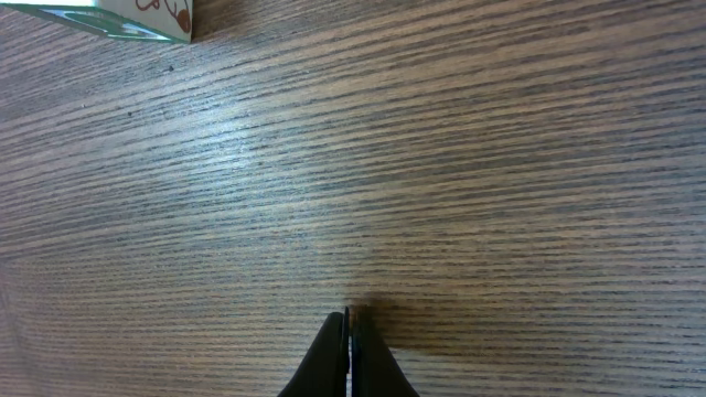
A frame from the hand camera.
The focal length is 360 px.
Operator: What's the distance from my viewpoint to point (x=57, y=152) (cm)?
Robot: About 12.1 cm
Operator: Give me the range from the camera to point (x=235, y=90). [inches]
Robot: About 3.9 in
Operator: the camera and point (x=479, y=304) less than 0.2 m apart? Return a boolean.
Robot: True
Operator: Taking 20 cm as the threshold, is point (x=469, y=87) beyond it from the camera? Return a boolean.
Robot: False
